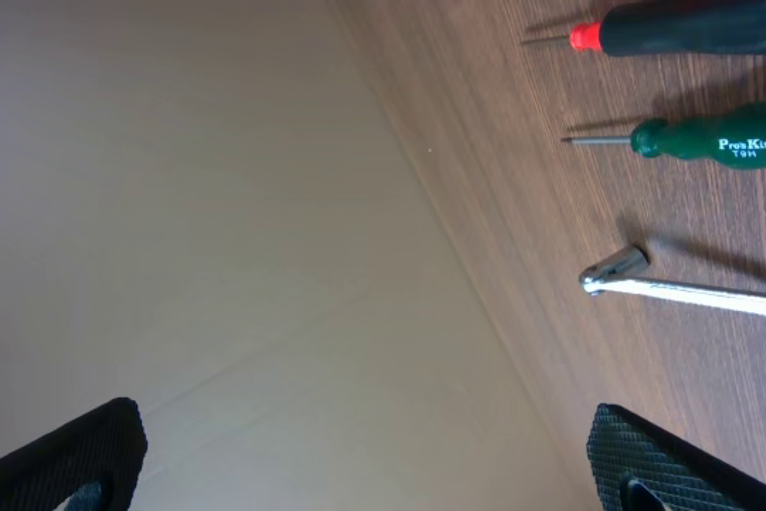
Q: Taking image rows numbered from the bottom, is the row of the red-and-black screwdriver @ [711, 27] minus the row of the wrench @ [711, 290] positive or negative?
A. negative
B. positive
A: B
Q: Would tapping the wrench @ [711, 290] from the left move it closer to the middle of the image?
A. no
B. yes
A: A
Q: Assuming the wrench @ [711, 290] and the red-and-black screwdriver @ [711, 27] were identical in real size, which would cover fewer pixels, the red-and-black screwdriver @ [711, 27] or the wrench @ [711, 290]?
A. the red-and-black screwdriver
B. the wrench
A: B
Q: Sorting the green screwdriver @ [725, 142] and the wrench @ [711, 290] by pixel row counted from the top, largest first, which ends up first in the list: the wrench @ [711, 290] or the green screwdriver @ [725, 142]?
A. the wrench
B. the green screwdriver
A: A
